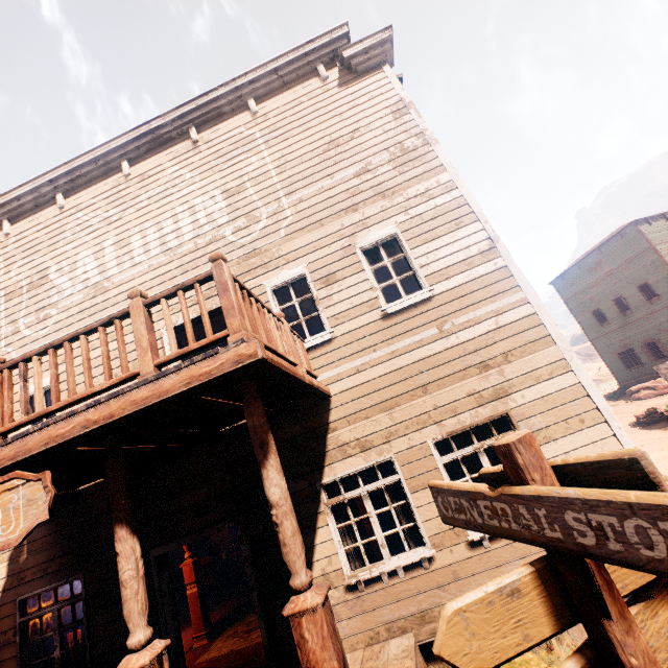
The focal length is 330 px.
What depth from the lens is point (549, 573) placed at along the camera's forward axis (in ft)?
5.16

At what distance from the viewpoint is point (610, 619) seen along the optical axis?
140cm

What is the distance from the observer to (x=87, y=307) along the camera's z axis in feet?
25.4

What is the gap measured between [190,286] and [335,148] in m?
5.73

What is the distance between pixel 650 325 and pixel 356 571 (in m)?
30.0

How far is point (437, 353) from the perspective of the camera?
19.3 feet

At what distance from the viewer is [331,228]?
23.0 ft

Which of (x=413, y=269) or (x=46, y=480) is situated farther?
(x=413, y=269)

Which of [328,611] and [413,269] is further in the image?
[413,269]

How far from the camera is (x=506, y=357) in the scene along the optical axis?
223 inches

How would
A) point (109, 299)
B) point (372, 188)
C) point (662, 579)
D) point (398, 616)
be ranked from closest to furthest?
point (662, 579), point (398, 616), point (372, 188), point (109, 299)

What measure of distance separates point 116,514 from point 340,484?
3.32 metres

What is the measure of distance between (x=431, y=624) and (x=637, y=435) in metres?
15.2

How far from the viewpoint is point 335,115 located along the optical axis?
786 centimetres

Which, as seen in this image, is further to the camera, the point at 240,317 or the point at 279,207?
the point at 279,207

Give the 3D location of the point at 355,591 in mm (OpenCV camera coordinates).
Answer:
(329, 3960, 5141)

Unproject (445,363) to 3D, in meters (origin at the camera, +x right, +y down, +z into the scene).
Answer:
(1.94, 0.52, 5.82)

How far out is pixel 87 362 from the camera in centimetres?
354

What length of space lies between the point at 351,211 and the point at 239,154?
337cm

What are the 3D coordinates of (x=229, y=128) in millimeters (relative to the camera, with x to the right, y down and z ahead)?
(-2647, -5176, 8430)

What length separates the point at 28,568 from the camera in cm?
628

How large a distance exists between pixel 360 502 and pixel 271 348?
5.34 meters

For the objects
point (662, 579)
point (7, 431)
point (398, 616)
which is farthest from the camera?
point (398, 616)
